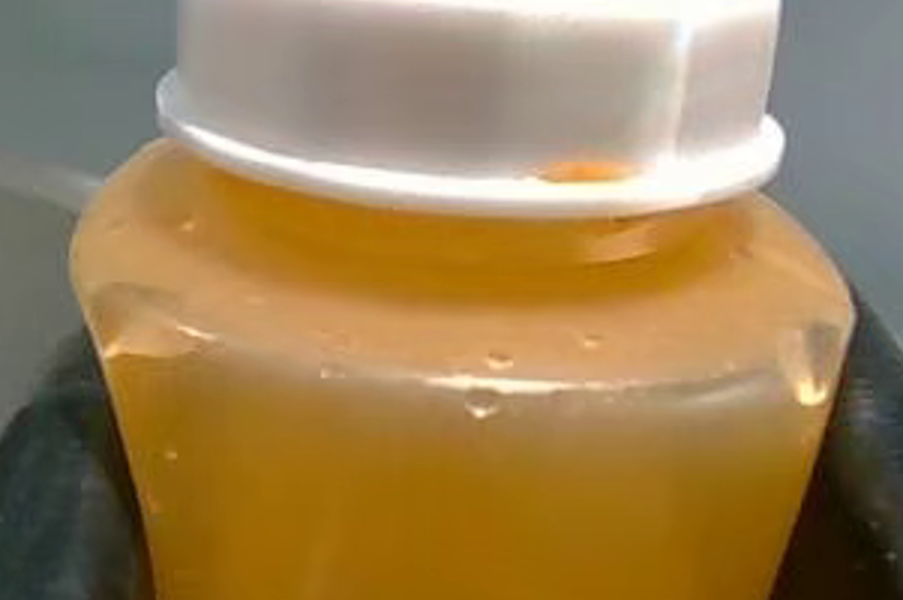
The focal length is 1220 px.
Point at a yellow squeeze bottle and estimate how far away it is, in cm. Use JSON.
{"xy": [472, 343], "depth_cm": 6.0}
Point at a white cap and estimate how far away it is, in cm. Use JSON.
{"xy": [538, 64], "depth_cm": 5.9}
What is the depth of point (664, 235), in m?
0.066
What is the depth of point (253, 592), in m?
0.065
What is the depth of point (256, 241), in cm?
6.6
